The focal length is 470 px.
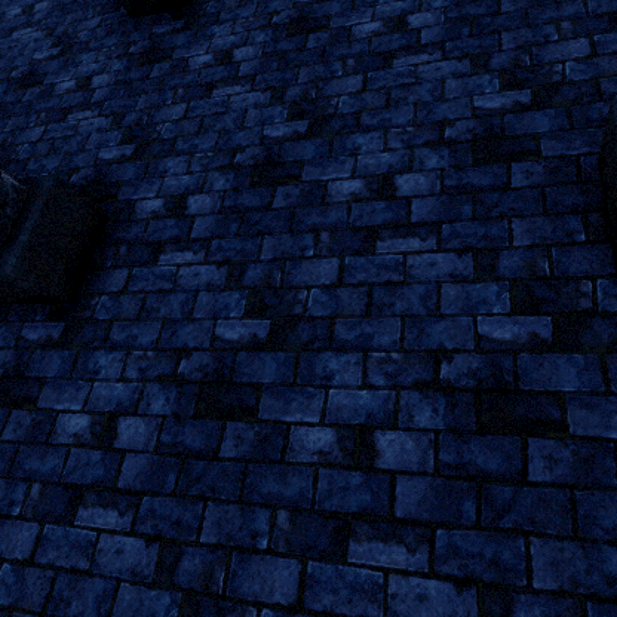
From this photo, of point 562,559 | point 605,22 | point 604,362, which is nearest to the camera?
point 562,559

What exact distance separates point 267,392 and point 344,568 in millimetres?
892

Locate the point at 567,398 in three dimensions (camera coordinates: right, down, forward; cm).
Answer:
(115, 39, 203)

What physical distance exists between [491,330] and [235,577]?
1.63 m

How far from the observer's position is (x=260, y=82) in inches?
143

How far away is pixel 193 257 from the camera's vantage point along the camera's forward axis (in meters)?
3.19

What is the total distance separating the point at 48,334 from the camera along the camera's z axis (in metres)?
3.42

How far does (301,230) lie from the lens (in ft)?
9.63

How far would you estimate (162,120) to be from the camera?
3.89 metres

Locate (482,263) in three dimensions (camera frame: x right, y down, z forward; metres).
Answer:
(0.93, -0.24, 2.40)

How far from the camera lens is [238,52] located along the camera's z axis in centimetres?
389

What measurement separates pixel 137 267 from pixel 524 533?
2728 millimetres

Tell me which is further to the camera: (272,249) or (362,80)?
(362,80)

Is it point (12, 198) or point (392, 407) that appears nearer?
point (392, 407)

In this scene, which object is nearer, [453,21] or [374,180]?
[374,180]

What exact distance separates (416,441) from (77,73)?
4.64 meters

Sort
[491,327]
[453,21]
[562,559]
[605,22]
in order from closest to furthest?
[562,559], [491,327], [605,22], [453,21]

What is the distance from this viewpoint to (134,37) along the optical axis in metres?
4.57

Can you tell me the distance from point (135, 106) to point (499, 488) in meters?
3.97

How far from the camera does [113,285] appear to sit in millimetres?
3366

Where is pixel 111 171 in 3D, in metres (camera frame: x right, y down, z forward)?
(-1.52, -1.10, 3.86)

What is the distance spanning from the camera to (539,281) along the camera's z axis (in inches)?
88.6

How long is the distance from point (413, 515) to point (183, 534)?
1.13 m
